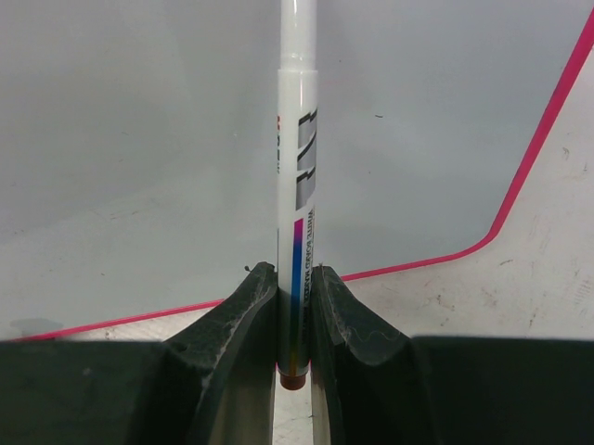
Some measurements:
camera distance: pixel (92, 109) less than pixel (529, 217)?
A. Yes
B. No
A. Yes
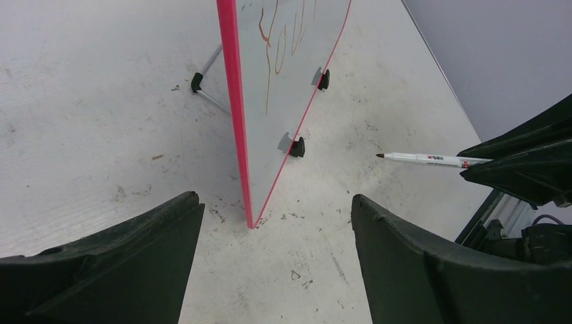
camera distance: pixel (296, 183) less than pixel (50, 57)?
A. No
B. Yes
A. No
